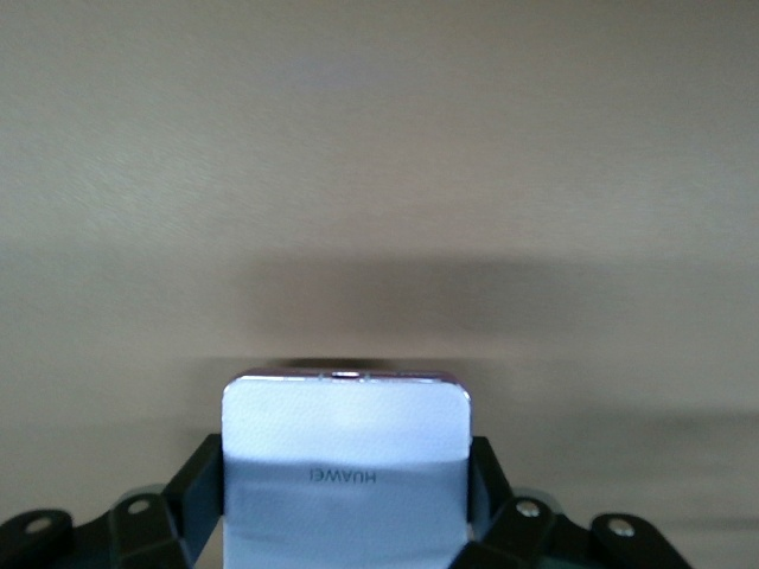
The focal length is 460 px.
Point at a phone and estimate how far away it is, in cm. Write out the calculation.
Position in the image: (346, 461)
Opposite edges: (224, 468), (467, 468)
Apparent size = 467 − 224 = 243 px
Real size ≈ 7.1 cm
Distance from the camera = focal length × real size / apparent size = 460 × 7.1 / 243 = 13.4 cm
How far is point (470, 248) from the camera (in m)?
0.171
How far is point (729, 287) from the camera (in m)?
0.182
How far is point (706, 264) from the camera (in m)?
0.180
